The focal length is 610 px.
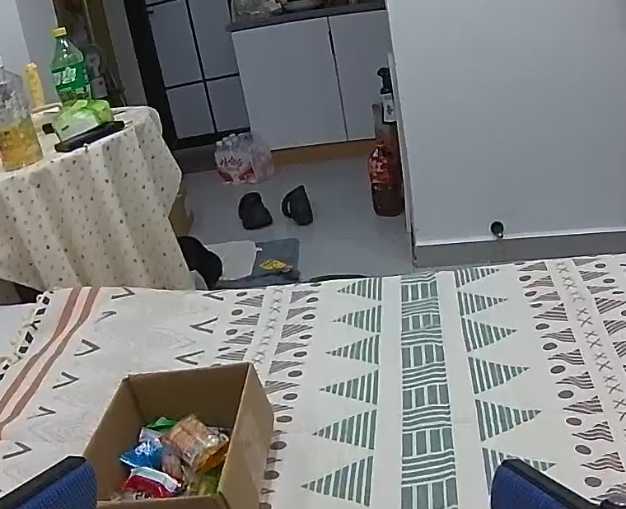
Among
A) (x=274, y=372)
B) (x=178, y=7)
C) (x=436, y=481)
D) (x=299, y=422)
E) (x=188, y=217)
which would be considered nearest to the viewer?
(x=436, y=481)

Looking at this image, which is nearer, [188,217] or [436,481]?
[436,481]

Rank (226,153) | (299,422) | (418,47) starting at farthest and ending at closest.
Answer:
(226,153)
(418,47)
(299,422)

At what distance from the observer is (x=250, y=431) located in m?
0.57

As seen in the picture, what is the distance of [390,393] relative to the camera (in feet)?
2.34

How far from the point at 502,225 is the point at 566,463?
141.1 cm

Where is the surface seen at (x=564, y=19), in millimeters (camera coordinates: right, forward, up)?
(717, 1571, 685)

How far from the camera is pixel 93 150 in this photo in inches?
44.63

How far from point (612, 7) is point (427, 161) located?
74.4 cm

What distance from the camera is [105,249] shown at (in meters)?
1.22

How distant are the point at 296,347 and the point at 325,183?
6.530 ft

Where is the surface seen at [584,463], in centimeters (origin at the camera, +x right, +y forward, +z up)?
(27.2, 54.5, -20.1)

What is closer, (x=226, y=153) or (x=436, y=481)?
(x=436, y=481)

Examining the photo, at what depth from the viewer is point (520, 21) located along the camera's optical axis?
159.8 centimetres

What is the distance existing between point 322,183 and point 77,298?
184.6cm

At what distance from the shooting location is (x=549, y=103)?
1.69m

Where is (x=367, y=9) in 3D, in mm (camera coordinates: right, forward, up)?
(267, 2790, 1180)

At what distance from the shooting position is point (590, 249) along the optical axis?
184.5 centimetres

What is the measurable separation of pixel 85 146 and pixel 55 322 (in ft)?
1.19

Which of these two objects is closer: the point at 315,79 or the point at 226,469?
the point at 226,469

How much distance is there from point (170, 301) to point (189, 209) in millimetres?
1830

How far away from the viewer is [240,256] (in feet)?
7.27

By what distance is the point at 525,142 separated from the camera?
175.6 cm
